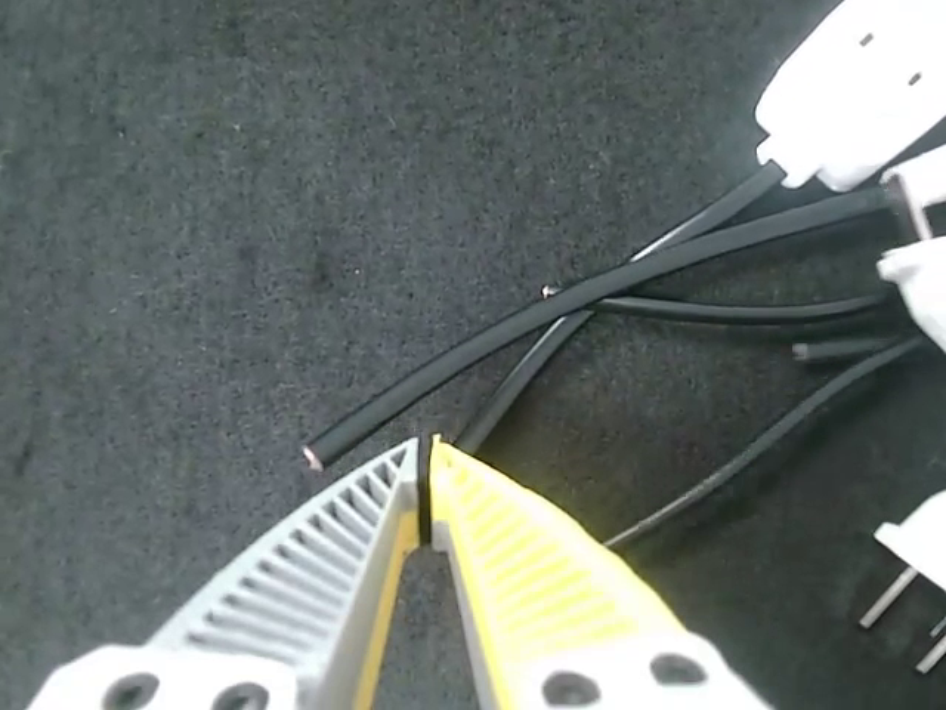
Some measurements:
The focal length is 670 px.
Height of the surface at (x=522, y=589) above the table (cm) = 5.5
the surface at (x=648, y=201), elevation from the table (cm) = 0.0
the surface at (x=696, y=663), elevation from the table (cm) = 6.8
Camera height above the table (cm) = 14.9
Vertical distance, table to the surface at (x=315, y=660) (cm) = 7.0
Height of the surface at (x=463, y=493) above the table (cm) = 3.6
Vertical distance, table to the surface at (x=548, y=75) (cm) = 0.0
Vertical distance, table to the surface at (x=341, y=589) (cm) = 5.8
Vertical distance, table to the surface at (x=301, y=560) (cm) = 5.3
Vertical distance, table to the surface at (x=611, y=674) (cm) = 7.1
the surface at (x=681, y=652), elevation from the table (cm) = 6.7
